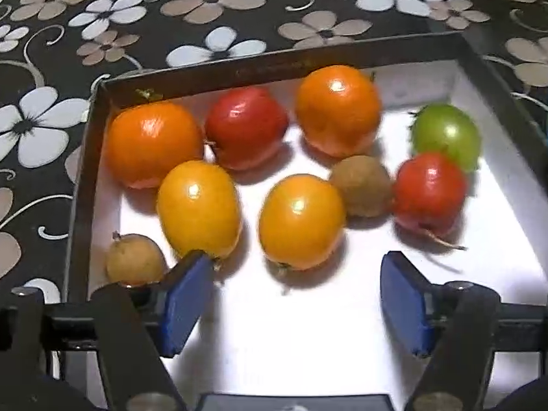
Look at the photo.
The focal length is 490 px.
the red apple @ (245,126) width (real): 35 mm
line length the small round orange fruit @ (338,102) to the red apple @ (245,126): 40 mm
